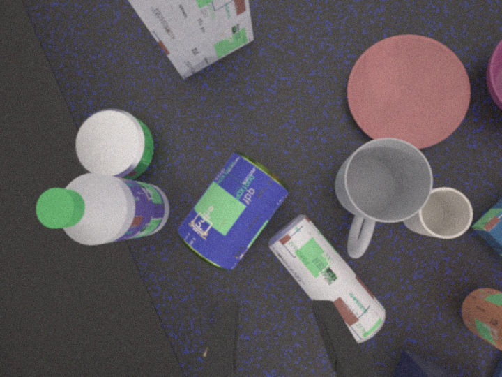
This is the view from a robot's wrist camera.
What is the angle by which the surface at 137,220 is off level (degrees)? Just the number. 90
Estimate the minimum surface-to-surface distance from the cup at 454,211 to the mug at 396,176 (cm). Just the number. 0.6
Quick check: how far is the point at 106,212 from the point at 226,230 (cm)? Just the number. 10.8
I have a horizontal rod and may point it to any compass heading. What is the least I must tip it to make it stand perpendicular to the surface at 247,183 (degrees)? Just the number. 89
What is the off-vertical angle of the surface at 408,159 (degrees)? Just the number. 2
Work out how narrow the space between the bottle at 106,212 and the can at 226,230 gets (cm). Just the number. 2.9
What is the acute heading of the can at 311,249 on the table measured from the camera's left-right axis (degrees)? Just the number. 50
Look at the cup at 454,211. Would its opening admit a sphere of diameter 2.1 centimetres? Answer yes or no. yes
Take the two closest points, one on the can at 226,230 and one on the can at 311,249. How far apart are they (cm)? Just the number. 1.4
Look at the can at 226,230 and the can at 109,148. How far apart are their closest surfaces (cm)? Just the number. 8.6
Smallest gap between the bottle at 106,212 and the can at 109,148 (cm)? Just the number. 0.7
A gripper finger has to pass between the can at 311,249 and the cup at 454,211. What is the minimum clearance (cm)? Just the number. 8.1
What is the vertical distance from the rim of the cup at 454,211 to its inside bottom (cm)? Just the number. 4.7
